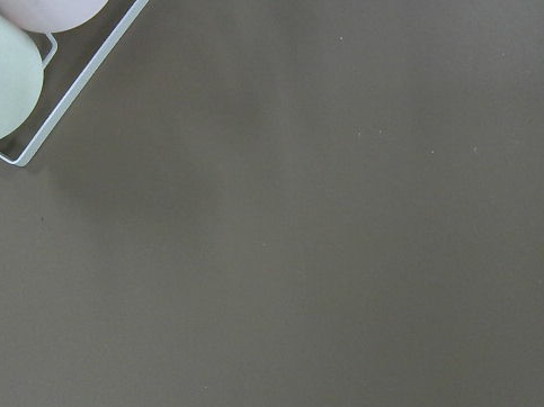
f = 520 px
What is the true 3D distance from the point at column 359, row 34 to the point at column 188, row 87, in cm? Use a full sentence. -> The direct distance between the point at column 359, row 34 and the point at column 188, row 87 works out to 13.2 centimeters.
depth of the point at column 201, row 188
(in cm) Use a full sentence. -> Seen from the camera, the point at column 201, row 188 lies at a depth of 37.0 centimeters.
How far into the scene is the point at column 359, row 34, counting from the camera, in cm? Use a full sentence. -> The range from the camera to the point at column 359, row 34 is 38.4 centimeters.
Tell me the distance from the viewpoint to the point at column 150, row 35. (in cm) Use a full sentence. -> The distance from the camera to the point at column 150, row 35 is 37.5 centimeters.
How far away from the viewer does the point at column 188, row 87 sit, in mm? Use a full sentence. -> In this image, the depth of the point at column 188, row 87 is roughly 374 millimeters.
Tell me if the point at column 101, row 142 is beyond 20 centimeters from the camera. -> Yes.
